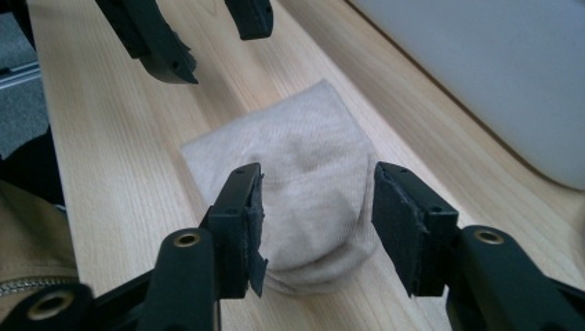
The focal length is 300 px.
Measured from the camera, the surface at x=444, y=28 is 0.161 m away.
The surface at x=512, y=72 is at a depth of 0.139 m.
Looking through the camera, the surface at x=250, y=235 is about 0.073 m away.
